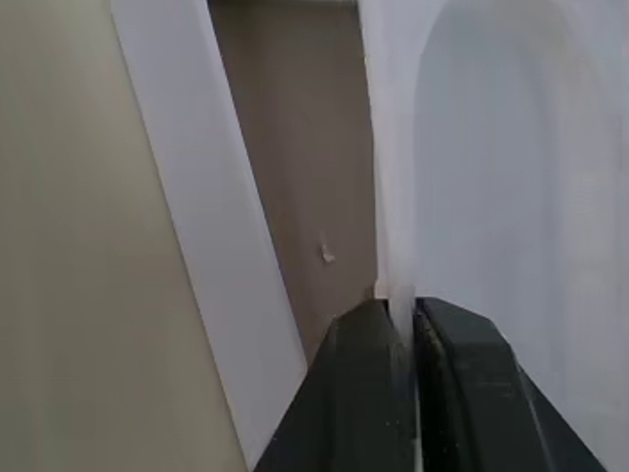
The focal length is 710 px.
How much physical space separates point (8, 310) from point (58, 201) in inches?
0.81

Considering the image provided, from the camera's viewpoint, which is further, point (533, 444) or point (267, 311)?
point (267, 311)

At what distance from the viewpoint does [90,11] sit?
132 mm

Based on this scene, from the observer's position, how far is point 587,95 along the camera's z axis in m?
0.19

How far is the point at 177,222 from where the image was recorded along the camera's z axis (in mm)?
137

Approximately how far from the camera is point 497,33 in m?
0.16

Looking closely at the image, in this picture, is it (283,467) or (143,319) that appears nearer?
(283,467)

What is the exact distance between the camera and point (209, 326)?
0.14 meters

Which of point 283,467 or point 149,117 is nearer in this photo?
point 283,467

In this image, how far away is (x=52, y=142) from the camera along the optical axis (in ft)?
0.40

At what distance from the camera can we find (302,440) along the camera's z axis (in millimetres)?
67

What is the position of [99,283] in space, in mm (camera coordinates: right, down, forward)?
(-37, 8, 124)

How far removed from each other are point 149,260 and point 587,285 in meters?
0.12

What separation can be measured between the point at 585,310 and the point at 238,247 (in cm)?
11.1

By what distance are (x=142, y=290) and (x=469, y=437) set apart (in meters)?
0.08

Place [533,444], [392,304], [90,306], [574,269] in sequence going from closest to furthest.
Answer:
1. [533,444]
2. [392,304]
3. [90,306]
4. [574,269]

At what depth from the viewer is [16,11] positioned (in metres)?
0.12

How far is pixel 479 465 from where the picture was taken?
2.47 inches

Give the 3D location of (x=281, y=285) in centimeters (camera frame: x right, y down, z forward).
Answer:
(-0.6, 0.9, 12.5)

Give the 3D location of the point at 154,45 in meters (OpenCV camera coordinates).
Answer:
(-0.029, -0.035, 0.131)

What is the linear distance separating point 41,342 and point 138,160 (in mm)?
39

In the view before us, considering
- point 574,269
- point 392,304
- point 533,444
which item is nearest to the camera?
point 533,444
